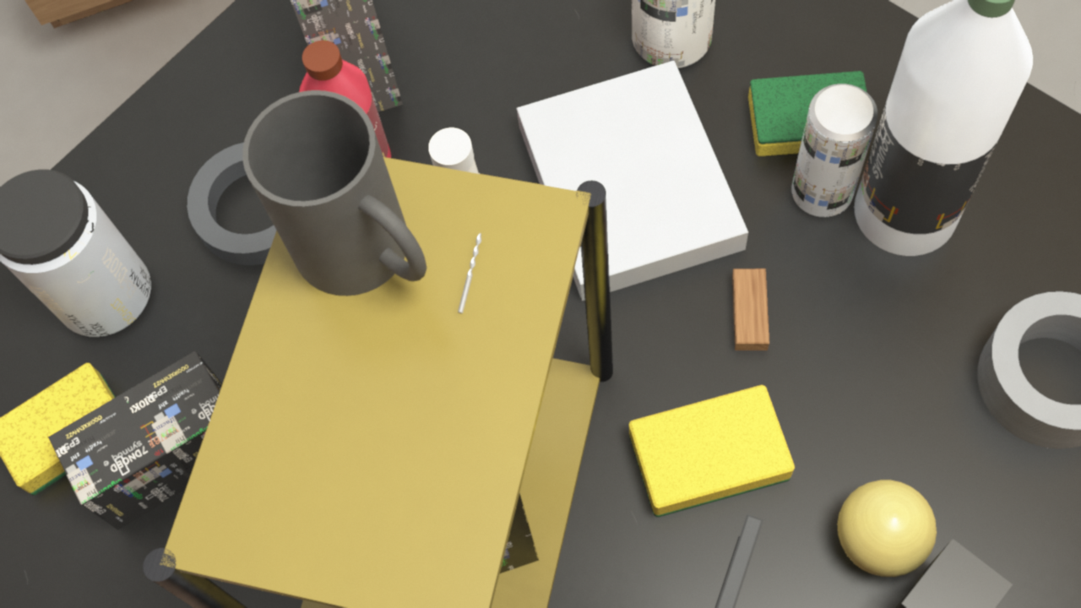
Find the depth of the sponge at [710, 451]. -> 102.7 centimetres
i need the depth for the box at [638, 171] -> 113.1 centimetres
What is the true 3D distance from the spot at [1041, 445] to the sponge at [710, 451]? -> 26.5 centimetres
If you measured straight from the spot at [119, 85] to the box at [638, 171] with a ruler, what would you get? -> 136.8 centimetres
The spot at [1041, 445] and the spot at [264, 181]: which one is nearer to the camera? -> the spot at [264, 181]
